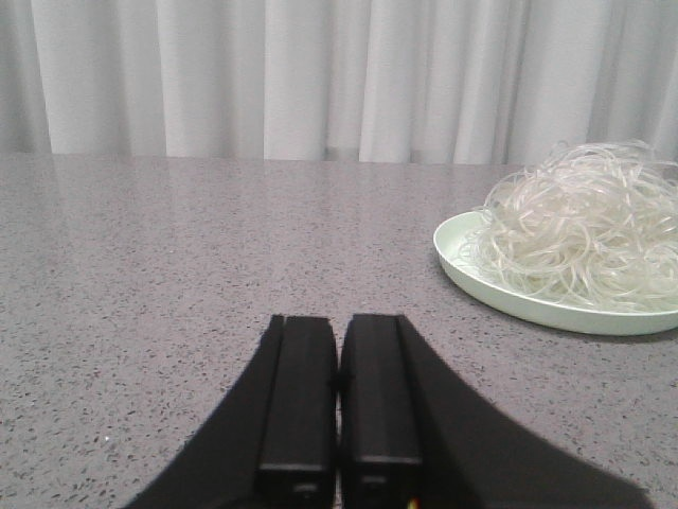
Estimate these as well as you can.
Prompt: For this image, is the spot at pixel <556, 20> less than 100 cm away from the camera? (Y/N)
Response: Y

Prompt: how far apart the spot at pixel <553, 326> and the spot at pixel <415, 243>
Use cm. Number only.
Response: 14.7

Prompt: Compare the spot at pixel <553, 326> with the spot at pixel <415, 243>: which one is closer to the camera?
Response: spot at pixel <553, 326>

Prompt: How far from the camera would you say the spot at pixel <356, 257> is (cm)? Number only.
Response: 40.1

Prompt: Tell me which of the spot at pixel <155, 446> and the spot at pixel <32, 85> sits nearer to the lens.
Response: spot at pixel <155, 446>

